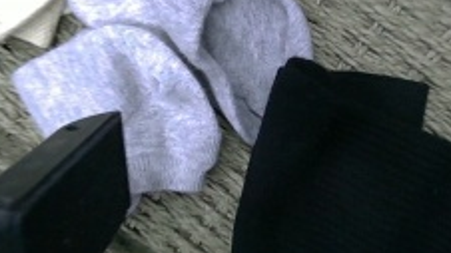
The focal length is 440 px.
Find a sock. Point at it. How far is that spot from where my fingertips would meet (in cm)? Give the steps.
Where the fingertips would meet: pixel (314, 128), depth ≈ 11.2 cm
Sock: pixel (114, 70), depth ≈ 15.9 cm
Ahead = object depth − fingertip depth = 15.9 − 11.2 = 4.7 cm
Right of the fingertips ≈ -7.0 cm
Down from the fingertips ≈ -1.8 cm
Straight-line distance = √(ahead² + right² + down²) = √(4.7² + (-7.0)² + (-1.8)²) = 8.6 cm
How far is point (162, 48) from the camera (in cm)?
15.4
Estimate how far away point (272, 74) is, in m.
0.175
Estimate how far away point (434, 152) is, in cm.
16.8
